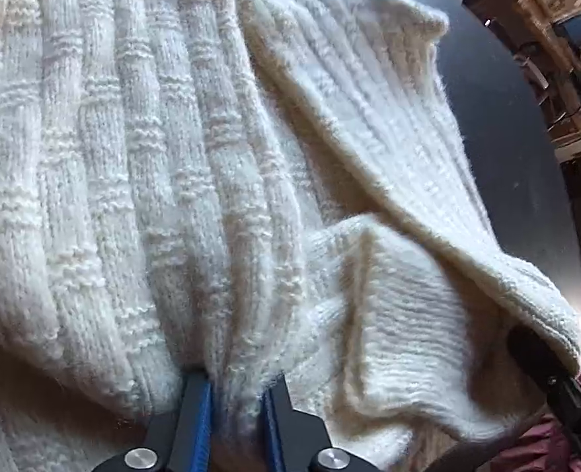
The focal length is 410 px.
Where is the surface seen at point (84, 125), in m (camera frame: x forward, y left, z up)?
(0.116, 0.065, 0.037)

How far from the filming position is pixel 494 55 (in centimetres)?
49.8

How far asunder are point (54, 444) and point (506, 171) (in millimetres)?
448

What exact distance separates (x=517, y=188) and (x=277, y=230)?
1.245 ft

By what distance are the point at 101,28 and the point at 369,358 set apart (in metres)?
0.164

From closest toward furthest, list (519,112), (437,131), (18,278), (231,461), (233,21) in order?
(18,278) → (231,461) → (233,21) → (437,131) → (519,112)

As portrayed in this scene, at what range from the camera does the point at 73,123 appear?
11.3 cm

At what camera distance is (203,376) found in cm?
11.2

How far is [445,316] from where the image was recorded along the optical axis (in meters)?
0.180

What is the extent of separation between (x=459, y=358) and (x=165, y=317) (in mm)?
145

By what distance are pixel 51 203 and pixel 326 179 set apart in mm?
112

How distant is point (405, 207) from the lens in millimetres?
188

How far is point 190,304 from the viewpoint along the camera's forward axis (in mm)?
117

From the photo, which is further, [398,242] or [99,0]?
[398,242]

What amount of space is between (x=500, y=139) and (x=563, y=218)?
221 millimetres

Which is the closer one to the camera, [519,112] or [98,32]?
[98,32]

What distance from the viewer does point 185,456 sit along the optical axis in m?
0.074

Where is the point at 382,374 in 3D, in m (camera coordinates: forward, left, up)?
(0.155, -0.038, -0.055)

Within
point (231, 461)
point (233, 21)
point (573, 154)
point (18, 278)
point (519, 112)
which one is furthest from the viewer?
point (573, 154)

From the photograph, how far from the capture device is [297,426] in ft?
0.300

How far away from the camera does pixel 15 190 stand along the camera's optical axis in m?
0.094

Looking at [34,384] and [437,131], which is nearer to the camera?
[34,384]

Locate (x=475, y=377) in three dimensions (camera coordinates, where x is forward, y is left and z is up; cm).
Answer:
(19.5, -10.2, -7.3)
